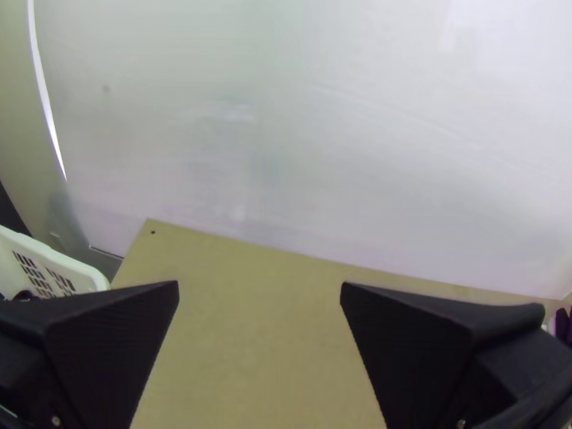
Query: Estimate the camera's range to point x=308, y=380.
A) 9.2cm
B) 16.6cm
C) 29.8cm
Result: C) 29.8cm
Query: Estimate the camera's range to point x=173, y=244.
A) 70.3cm
B) 40.1cm
Result: B) 40.1cm
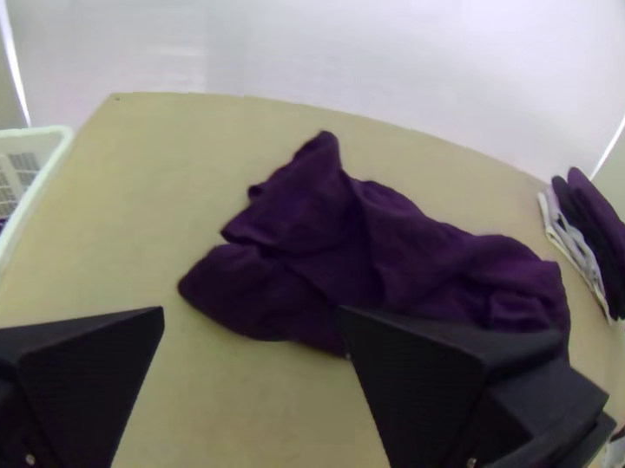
Query: Estimate the camera's range to point x=420, y=237.
A) 22.4cm
B) 47.8cm
Result: A) 22.4cm
Query: Estimate the camera's range to point x=180, y=153.
A) 51.9cm
B) 21.2cm
C) 33.2cm
Result: C) 33.2cm
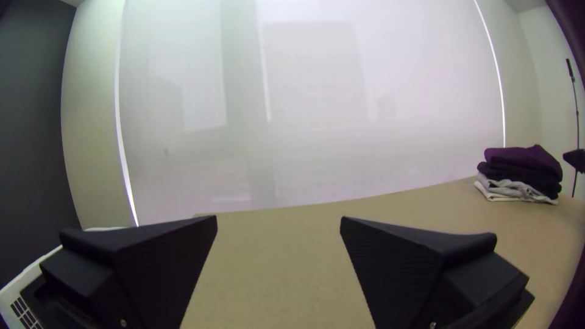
Query: Estimate the camera's range to point x=414, y=80.
A) 60.7cm
B) 28.6cm
Result: A) 60.7cm
Query: Estimate the camera's range to point x=252, y=91.
A) 260.6cm
B) 63.3cm
C) 128.4cm
D) 31.2cm
Result: B) 63.3cm
